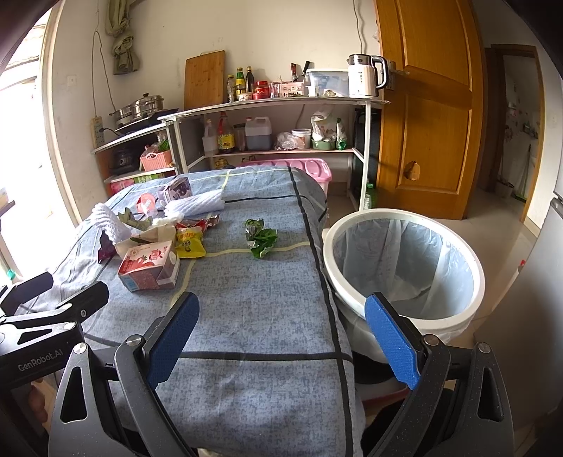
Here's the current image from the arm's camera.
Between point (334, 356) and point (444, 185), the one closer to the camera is point (334, 356).
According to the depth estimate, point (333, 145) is 1.24 m from the camera.
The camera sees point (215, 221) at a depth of 0.34 m.
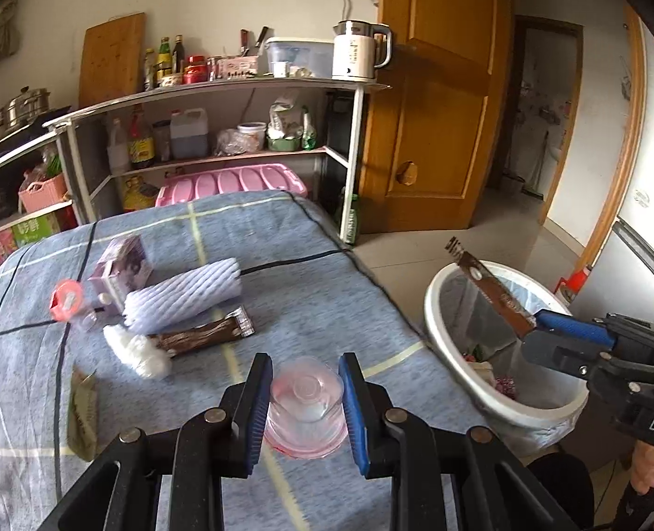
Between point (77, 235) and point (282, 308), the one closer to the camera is point (282, 308).
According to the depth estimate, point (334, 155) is 1.17 m from the camera.
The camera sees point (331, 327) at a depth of 0.25 m.
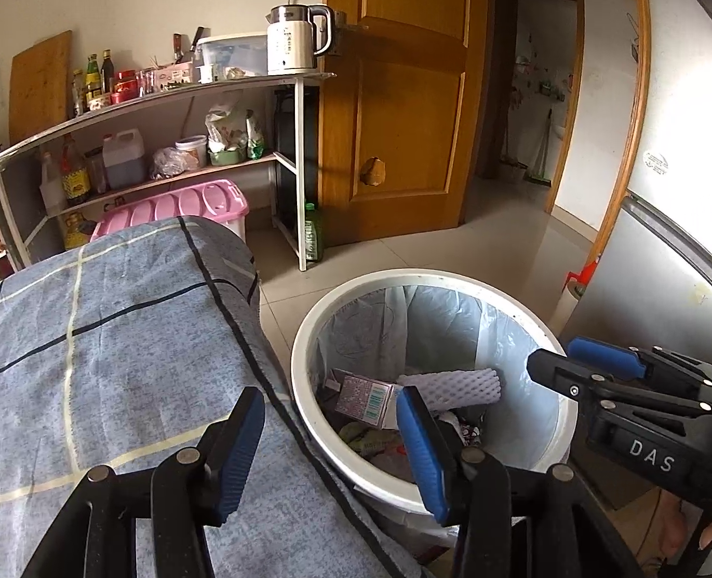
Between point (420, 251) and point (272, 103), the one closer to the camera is point (272, 103).
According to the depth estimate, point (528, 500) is 0.06 m from the camera.
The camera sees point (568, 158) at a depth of 1.87 m.
